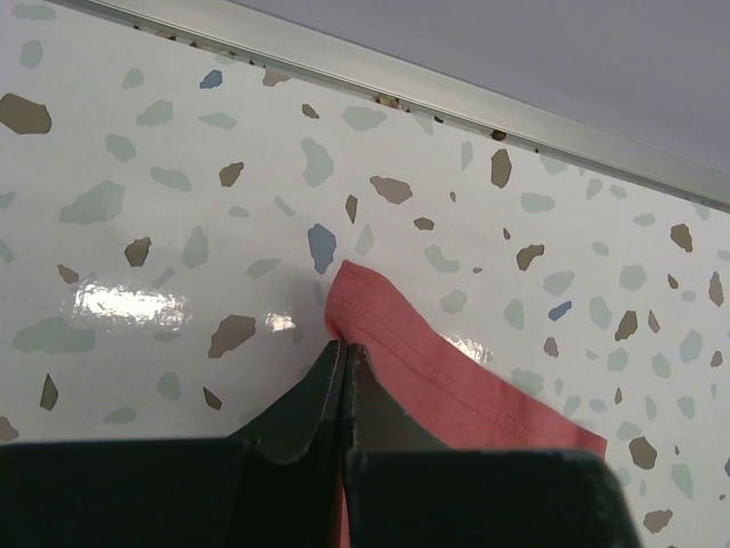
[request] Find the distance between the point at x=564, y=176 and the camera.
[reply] About 23.9 cm.
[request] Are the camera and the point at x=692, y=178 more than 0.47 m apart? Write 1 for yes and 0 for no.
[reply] 0
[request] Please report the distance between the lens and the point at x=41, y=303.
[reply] About 16.4 cm.
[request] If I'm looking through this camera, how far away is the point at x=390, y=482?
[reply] About 3.1 cm.
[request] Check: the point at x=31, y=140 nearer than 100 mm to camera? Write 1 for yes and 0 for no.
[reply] 0
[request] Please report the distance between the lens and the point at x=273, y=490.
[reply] About 4.5 cm.
